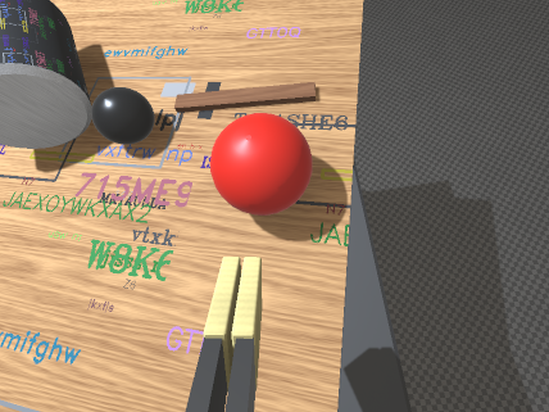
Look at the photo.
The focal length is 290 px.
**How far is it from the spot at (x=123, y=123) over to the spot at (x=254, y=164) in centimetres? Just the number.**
11.2

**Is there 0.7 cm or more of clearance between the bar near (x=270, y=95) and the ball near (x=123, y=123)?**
yes

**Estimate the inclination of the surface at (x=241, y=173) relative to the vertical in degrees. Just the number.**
54

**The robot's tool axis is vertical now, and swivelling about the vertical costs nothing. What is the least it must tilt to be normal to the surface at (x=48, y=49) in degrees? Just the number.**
63

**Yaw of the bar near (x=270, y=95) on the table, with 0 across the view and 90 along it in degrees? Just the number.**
2

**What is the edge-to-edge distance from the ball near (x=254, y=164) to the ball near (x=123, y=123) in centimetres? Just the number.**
6.8

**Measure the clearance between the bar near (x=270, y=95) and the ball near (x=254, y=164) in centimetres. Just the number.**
4.0

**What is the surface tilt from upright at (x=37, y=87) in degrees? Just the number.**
0

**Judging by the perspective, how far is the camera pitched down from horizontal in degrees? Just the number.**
68

